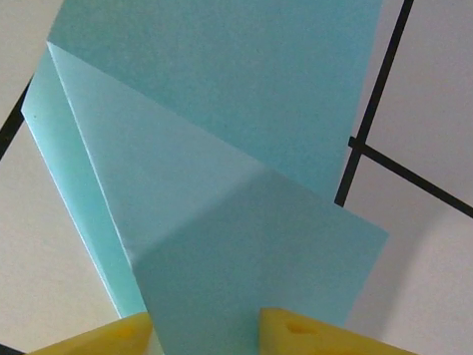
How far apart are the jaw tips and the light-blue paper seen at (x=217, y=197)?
Estimated at 3.3 cm.
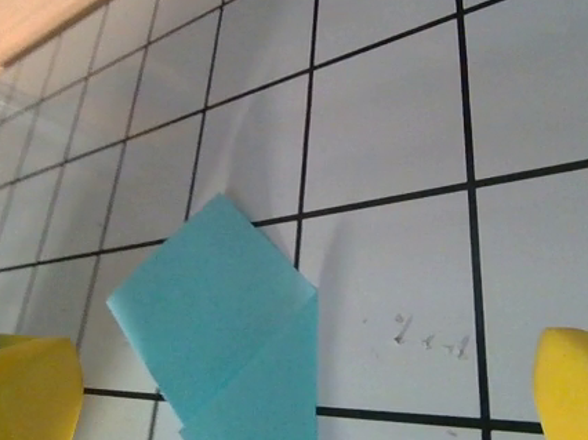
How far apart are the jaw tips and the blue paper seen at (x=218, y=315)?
Estimated at 22.8 cm.
